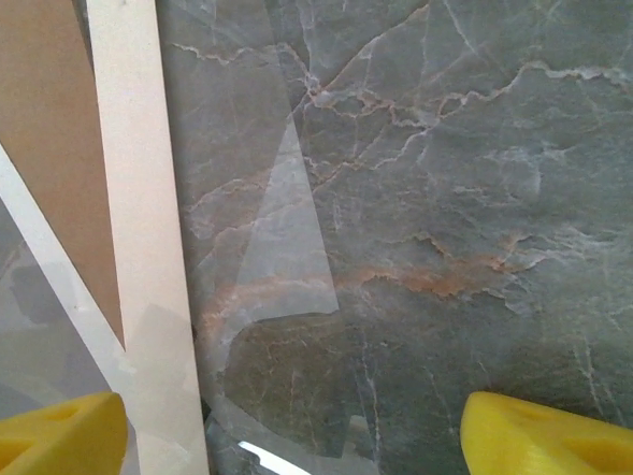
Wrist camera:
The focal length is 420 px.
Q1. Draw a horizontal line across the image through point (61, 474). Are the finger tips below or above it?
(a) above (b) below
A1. a

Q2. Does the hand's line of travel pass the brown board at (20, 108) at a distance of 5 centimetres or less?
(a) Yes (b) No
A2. b

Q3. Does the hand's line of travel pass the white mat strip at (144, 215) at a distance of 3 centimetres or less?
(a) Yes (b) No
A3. b

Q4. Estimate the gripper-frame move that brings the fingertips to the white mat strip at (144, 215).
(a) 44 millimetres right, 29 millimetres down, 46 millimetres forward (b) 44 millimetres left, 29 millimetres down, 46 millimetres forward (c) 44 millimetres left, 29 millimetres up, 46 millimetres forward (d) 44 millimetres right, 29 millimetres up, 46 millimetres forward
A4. c

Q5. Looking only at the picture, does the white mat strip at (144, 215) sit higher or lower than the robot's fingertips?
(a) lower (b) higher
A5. b

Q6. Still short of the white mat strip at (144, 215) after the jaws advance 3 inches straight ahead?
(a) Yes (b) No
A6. b

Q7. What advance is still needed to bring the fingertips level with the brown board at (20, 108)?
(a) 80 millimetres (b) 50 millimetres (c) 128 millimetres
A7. a

